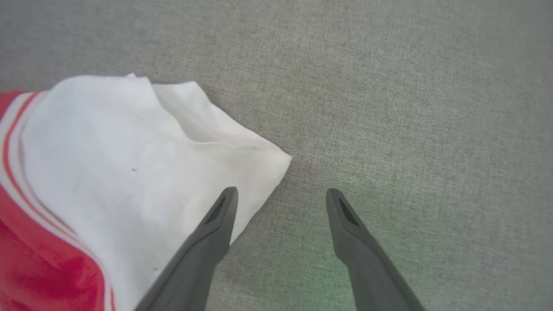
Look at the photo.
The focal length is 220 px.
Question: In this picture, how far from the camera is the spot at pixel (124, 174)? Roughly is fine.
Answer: roughly 10 centimetres

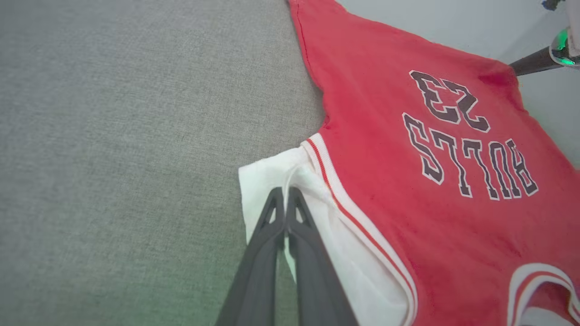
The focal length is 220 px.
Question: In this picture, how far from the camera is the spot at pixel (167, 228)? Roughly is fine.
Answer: roughly 12 centimetres

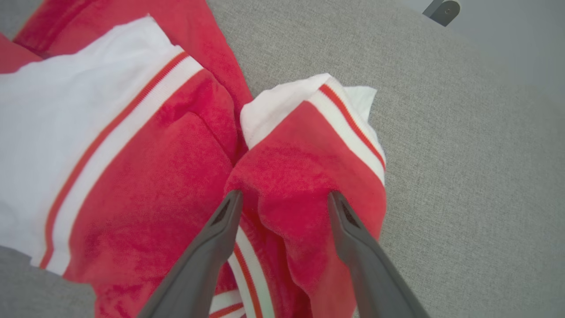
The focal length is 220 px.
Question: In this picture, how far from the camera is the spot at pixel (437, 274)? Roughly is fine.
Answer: roughly 17 centimetres

